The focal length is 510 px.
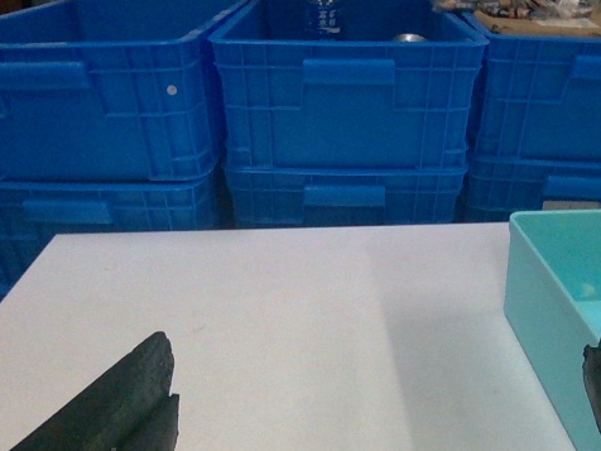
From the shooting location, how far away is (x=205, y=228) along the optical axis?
65.7cm

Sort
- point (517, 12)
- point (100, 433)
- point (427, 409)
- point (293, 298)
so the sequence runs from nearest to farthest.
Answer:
point (100, 433) < point (427, 409) < point (293, 298) < point (517, 12)

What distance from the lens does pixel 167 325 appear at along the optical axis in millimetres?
486

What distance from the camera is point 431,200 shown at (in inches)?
25.79

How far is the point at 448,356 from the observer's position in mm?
429

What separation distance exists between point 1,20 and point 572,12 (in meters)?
0.813

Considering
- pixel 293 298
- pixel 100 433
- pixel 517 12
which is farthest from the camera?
pixel 517 12

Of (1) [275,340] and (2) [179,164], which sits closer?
(1) [275,340]

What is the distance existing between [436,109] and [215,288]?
1.071ft

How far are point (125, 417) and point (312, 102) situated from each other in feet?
1.783

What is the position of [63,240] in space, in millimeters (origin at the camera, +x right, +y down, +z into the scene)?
(-275, 18, 616)

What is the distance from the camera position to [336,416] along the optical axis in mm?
383

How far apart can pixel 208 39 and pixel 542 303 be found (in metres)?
0.440

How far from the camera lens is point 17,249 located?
26.63 inches

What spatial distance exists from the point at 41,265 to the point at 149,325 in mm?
173

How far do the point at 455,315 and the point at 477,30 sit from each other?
14.60 inches

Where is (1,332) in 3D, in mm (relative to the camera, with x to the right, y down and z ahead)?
(-272, 99, 488)

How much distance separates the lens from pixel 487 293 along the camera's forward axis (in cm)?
49.6

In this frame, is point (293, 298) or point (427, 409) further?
point (293, 298)

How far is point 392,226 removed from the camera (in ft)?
2.014

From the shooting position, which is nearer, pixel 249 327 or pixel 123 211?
pixel 249 327

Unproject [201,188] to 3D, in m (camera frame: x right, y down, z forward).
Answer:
(-0.118, -0.044, 0.623)

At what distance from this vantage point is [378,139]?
61.8 centimetres
